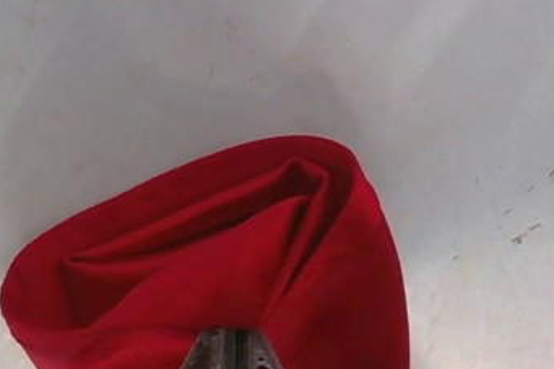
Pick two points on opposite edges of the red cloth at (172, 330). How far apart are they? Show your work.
Real span ≈ 8.9 cm
Opposite edges: (28, 353), (403, 294)
Apparent span = √((403 - 28)² + (353 - 294)²) = 380 px
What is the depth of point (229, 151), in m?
0.16
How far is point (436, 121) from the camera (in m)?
0.18
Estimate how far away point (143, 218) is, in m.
0.15
